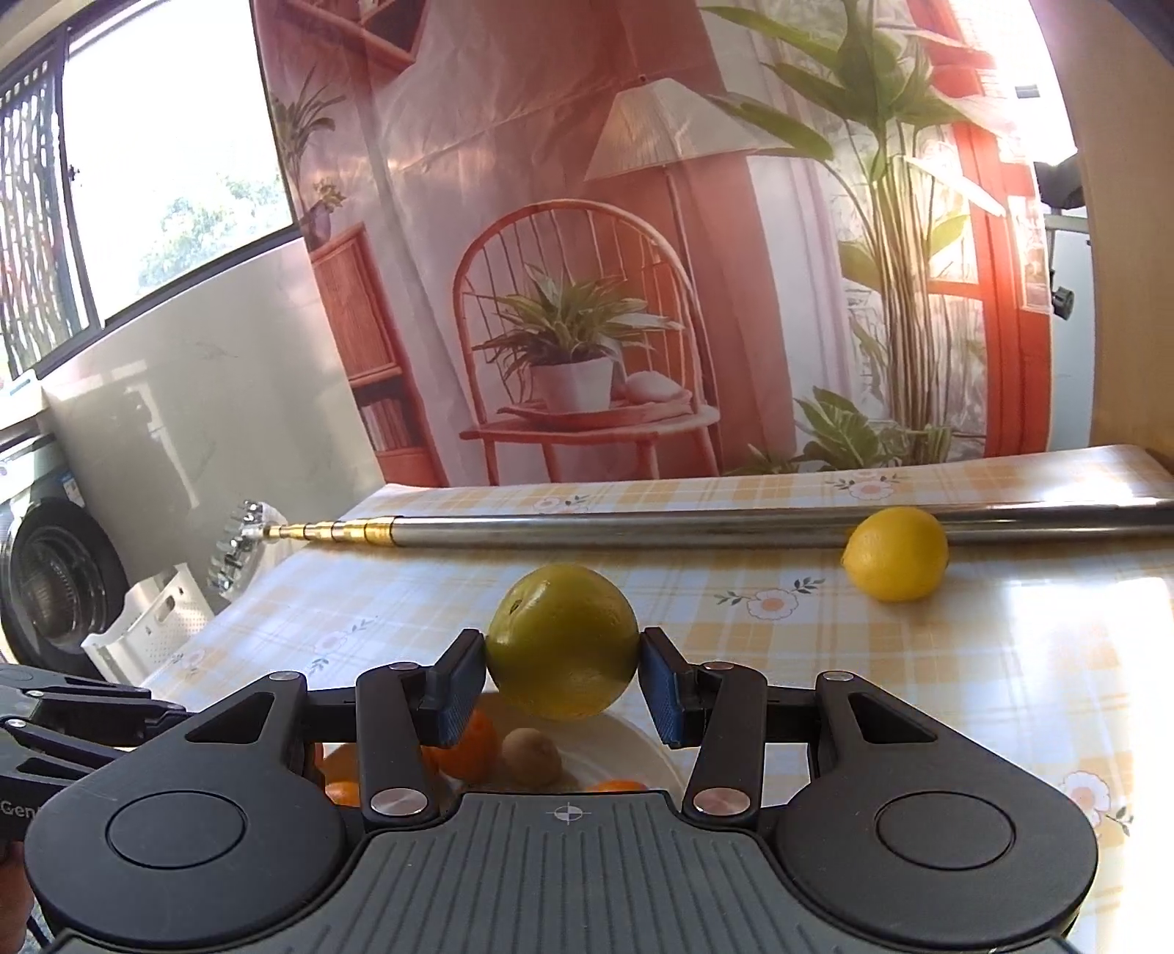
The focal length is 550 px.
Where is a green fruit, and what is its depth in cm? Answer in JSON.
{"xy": [563, 638], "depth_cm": 13.1}
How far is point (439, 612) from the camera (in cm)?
40.1
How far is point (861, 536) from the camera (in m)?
0.276
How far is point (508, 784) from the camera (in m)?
0.236
